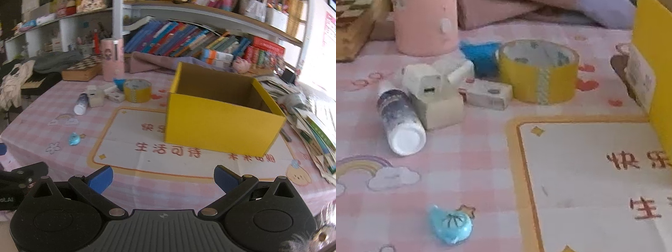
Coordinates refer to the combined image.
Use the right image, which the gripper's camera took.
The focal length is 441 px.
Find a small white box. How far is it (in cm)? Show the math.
Pixel: (490, 94)
Endpoints: (463, 91), (511, 97)
Span in pixels = √((511 - 463)² + (97 - 91)²) = 48 px
Real span ≈ 5.1 cm
Distance from the camera = focal length × real span / span in pixels = 441 × 5.1 / 48 = 46.9 cm
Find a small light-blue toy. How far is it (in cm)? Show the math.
Pixel: (451, 223)
Endpoints: (429, 225), (473, 225)
Span in pixels = 473 - 429 = 44 px
Real span ≈ 3.1 cm
Distance from the camera = focal length × real span / span in pixels = 441 × 3.1 / 44 = 31.1 cm
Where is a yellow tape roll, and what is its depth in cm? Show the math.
Pixel: (538, 71)
Endpoints: (499, 70), (577, 73)
Span in pixels = √((577 - 499)² + (73 - 70)²) = 78 px
Real span ≈ 8.4 cm
Distance from the camera = focal length × real span / span in pixels = 441 × 8.4 / 78 = 47.5 cm
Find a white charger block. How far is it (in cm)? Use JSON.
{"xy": [432, 104], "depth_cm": 40.5}
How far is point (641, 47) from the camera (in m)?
0.449
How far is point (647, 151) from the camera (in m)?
0.395
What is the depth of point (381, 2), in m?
0.661
